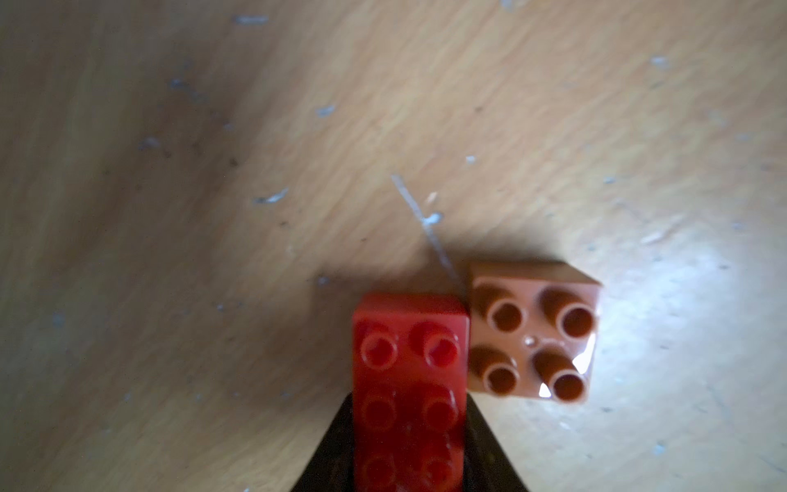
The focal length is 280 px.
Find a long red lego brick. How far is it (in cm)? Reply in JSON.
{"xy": [408, 383], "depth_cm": 7.5}
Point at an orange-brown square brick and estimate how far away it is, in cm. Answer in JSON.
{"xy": [534, 331], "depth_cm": 7.7}
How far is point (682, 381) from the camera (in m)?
0.089
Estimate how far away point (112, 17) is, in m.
0.088
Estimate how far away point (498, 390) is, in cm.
7.8
